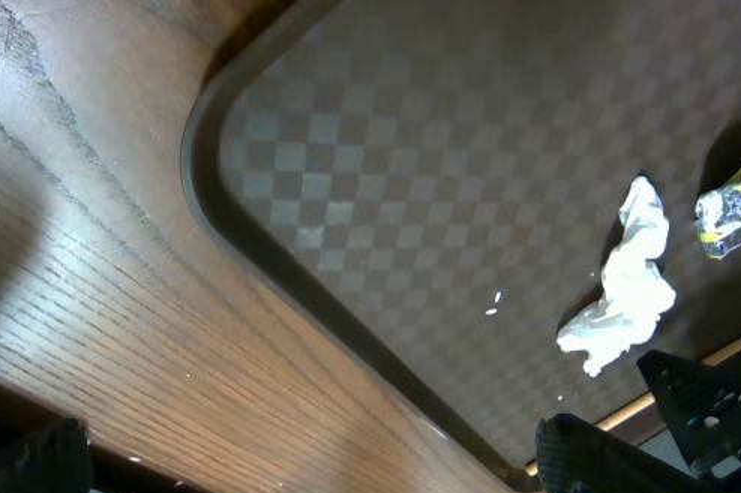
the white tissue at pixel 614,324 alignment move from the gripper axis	7.2 inches right, 3.3 inches down
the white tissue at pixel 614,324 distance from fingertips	10.5 inches
